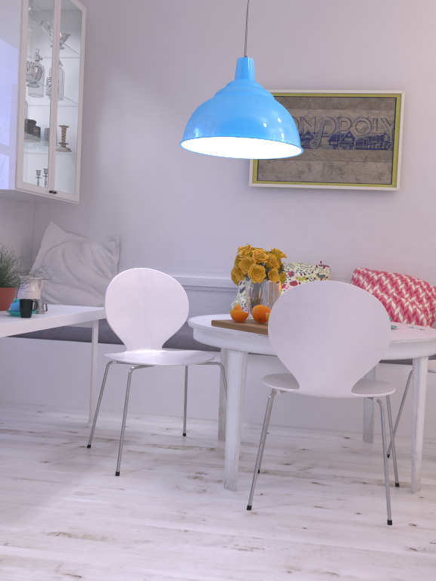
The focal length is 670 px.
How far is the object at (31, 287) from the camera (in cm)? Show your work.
Edges: (17, 291), (41, 291)
Actual size ~ 12.5 cm
Size in the image = 41 - 17 = 24 px
Depth = focal length * actual size / size in the image = 670 * 12.5 / 24 = 349.0 cm
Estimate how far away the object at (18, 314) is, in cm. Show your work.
Edges: (6, 312), (36, 314)
Actual size ~ 12.9 cm
Size in the image = sqrt((36 - 6)**2 + (314 - 312)**2) = 30 px
Depth = focal length * actual size / size in the image = 670 * 12.9 / 30 = 288.1 cm
